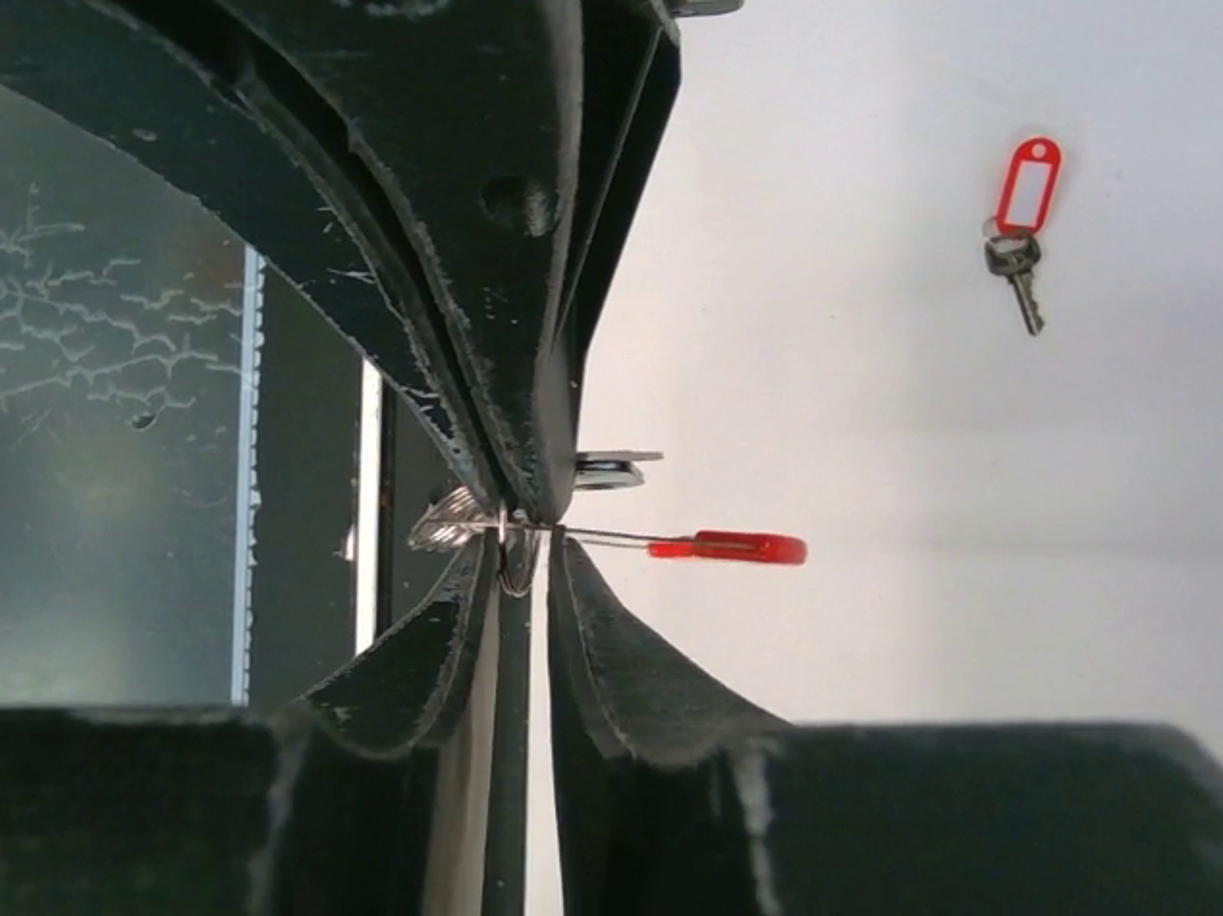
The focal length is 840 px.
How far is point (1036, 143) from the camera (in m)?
0.405
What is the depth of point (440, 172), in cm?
7.2
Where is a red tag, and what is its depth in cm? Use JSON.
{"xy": [1032, 172], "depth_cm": 40.7}
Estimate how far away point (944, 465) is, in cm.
41.8
